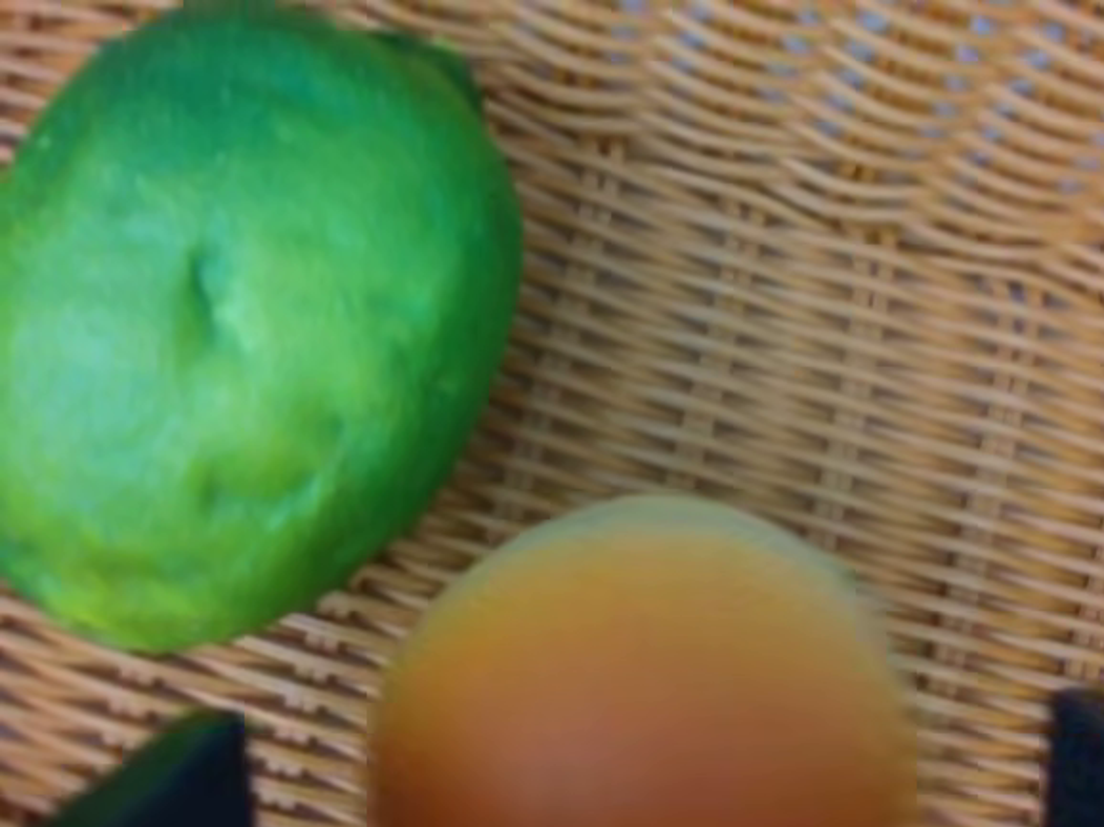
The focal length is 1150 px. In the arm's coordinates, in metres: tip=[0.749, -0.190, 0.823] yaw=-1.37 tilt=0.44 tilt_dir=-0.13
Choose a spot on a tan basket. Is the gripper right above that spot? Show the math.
Tan basket: pixel (875, 277)
Spot straight below the gripper: (641, 747)
Gap right in the picture ≈ 0.054 m
Gap up in the picture ≈ 0.066 m
Picture right, in the arm's axes = (cos(yaw), sin(yaw)) = (cos(-1.37), sin(-1.37)) = (0.199, -0.980)
Picture up, in the arm's axes = (-sin(yaw), cos(yaw)) = (0.980, 0.199)
Move = gap right × picture right + gap up × picture up = 0.054 × (0.199, -0.980) + 0.066 × (0.980, 0.199) = (0.075, -0.040) m
Goal = tip + move = (0.749, -0.190) + (0.075, -0.040) = (0.824, -0.230) m
Distance to move = √(0.075² + (-0.040)²) = 0.085 m
Lined up (within 0.02 m)? 0.085 ≥ 0.02, so no
